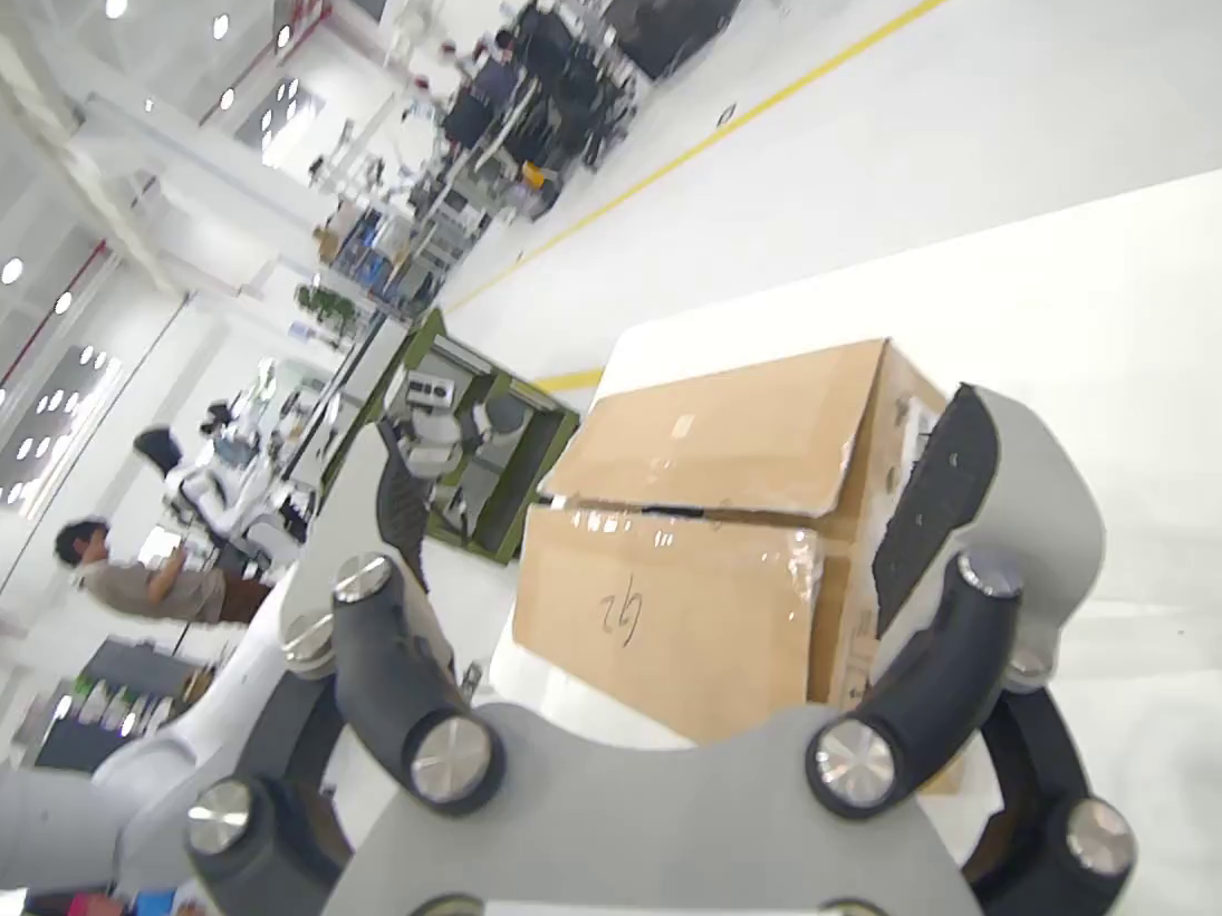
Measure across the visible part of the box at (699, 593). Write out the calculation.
Actual size: about 24.5 cm
Edge pixels: (664, 723), (762, 363)
Size in the image = sqrt((762 - 664)^2 + (723 - 363)^2) = 373 px
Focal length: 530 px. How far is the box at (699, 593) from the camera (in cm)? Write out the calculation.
Depth = focal length * actual size / size in the image = 530 * 24.5 / 373 = 34.8 cm
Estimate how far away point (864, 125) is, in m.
2.02
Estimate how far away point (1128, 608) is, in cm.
29.4
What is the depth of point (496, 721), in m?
0.06
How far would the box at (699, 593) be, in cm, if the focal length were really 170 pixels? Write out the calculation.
Depth = focal length * actual size / size in the image = 170 * 24.5 / 373 = 11.2 cm
